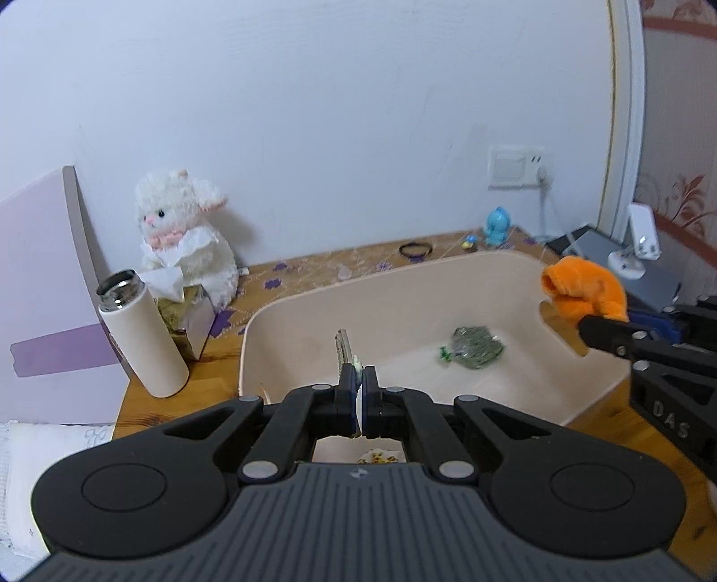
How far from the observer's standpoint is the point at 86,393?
517mm

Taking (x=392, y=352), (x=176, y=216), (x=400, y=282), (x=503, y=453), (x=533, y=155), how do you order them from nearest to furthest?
(x=503, y=453)
(x=400, y=282)
(x=392, y=352)
(x=176, y=216)
(x=533, y=155)

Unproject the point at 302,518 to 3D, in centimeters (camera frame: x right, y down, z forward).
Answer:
(-1.0, 3.8, 4.7)

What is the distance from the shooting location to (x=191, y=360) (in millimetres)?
394

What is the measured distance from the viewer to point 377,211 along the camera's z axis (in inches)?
23.51

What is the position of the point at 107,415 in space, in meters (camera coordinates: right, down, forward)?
(-0.557, 0.268, 0.550)

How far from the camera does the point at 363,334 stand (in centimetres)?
33.8

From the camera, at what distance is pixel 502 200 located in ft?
2.096

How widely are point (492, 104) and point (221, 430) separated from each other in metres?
0.657

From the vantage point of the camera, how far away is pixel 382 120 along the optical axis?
506mm

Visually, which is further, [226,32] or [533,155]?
[533,155]

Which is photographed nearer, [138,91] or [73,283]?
[138,91]

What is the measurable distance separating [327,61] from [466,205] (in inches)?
14.86

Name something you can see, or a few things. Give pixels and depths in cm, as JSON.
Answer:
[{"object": "beige plastic tub", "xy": [403, 305], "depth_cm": 33.6}]

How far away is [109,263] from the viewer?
514mm

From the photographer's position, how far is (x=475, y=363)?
340mm

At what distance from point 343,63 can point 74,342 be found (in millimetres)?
696

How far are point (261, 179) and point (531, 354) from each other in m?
0.473
